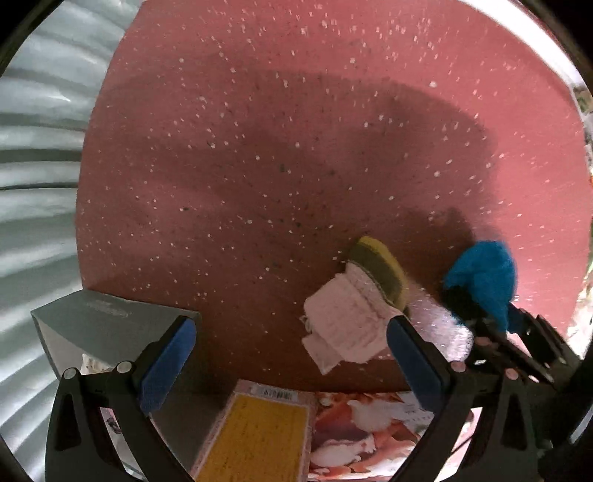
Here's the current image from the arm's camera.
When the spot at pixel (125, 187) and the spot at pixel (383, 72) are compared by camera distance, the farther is the spot at pixel (125, 187).
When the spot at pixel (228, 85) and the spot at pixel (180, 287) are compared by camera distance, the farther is the spot at pixel (180, 287).
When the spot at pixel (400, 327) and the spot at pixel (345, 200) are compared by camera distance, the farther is the spot at pixel (345, 200).
